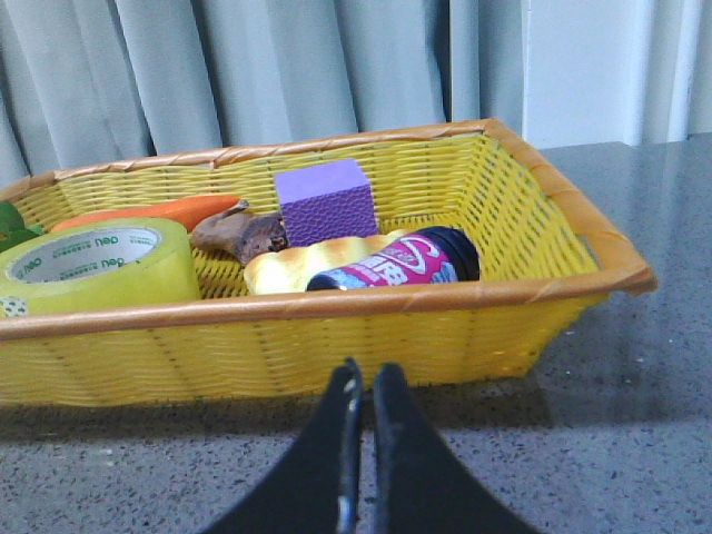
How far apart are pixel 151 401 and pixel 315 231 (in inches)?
5.57

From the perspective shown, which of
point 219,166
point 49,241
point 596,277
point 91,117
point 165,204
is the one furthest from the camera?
point 91,117

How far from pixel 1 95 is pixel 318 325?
614 millimetres

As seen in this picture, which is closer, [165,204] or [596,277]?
[596,277]

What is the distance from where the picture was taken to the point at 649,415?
227mm

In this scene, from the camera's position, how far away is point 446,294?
0.185m

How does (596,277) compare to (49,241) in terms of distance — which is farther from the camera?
(49,241)

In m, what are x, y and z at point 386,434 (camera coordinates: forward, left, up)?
(0.083, -0.004, -0.027)

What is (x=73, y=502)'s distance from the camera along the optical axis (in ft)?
0.711

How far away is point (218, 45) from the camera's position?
2.006 feet

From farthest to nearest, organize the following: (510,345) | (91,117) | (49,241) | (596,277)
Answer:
(91,117)
(49,241)
(510,345)
(596,277)

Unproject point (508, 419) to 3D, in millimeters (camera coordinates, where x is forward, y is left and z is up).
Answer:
(233, -63, -70)

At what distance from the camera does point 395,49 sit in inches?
23.61

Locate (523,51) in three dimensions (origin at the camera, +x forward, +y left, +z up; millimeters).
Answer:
(591, -176, 219)

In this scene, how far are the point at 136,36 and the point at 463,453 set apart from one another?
54.2cm

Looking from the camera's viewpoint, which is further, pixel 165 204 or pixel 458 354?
pixel 165 204

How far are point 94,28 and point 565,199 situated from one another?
530 mm

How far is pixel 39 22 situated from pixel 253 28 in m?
0.214

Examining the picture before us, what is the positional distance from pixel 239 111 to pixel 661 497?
56.9 centimetres

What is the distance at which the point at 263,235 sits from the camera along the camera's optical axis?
1.205 ft

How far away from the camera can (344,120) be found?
2.057ft

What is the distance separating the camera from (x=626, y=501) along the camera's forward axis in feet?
0.627

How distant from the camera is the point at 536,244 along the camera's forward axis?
0.270 m
